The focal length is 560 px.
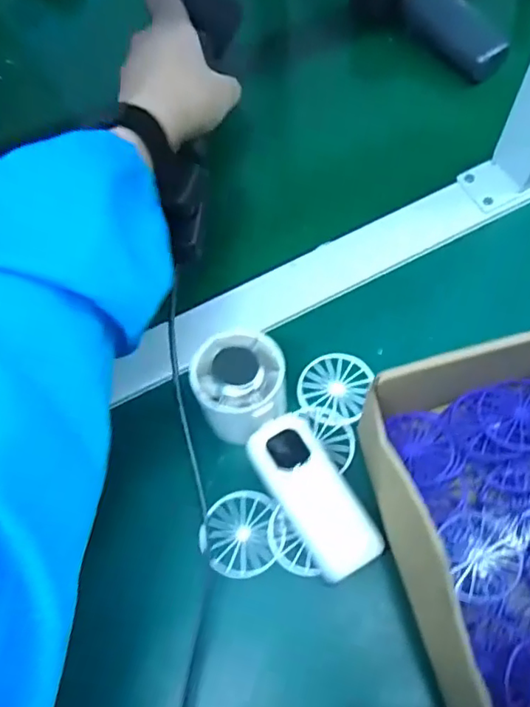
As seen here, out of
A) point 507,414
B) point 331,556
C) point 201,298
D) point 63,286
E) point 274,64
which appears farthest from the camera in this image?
point 274,64

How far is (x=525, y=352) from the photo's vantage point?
0.391 meters

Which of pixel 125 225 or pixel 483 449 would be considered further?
pixel 483 449

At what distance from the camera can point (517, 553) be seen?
0.306 meters

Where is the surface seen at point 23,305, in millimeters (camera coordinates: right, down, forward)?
(-103, -17, 255)

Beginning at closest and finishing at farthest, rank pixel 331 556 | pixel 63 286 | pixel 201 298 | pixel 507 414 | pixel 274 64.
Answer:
pixel 63 286, pixel 331 556, pixel 507 414, pixel 201 298, pixel 274 64

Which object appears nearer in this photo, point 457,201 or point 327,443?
point 327,443

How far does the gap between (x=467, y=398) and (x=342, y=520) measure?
11.8 centimetres

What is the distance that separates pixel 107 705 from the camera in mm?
307

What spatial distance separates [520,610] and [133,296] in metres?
0.270

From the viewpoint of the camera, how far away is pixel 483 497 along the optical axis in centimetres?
32.2

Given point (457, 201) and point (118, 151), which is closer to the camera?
point (118, 151)

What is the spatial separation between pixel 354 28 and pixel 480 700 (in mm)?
567

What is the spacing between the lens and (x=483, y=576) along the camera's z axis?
0.298 meters

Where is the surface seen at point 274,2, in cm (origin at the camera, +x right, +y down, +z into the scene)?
(1.4, -40.1, 75.1)

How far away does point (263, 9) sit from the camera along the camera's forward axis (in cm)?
75.2

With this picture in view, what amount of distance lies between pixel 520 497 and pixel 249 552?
0.545 ft

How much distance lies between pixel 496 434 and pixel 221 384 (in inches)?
6.63

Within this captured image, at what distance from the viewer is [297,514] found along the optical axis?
31.1 cm

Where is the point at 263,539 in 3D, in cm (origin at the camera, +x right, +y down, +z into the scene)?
(0.0, 11.5, 32.9)

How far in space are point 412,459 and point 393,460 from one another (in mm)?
50

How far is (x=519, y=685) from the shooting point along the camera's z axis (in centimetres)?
26.5

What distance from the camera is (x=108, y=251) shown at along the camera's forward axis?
0.290m
